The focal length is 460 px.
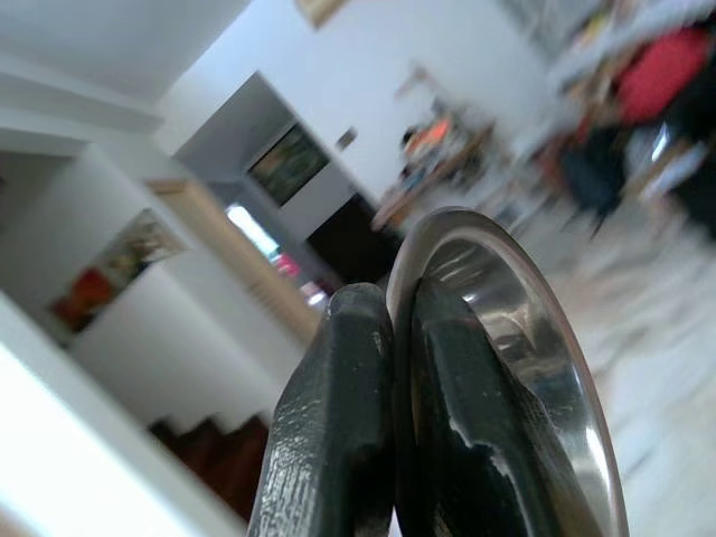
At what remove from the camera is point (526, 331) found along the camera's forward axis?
174 mm

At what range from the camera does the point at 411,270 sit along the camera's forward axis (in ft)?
0.31

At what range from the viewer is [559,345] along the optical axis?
168mm

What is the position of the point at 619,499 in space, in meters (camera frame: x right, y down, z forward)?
(0.089, 0.080, 0.157)

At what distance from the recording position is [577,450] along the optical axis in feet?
0.55

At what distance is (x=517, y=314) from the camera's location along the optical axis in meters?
0.17

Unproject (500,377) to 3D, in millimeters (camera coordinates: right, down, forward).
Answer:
(20, 16, 65)

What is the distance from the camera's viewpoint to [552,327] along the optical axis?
169 millimetres

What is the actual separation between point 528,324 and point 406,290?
101 millimetres

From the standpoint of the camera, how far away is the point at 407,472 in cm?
6.8

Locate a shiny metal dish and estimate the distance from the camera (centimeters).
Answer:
(526,337), 17.4 centimeters

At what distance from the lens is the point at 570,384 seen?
165 millimetres

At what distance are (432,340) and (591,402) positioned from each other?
123 mm

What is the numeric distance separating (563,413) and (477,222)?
0.274ft
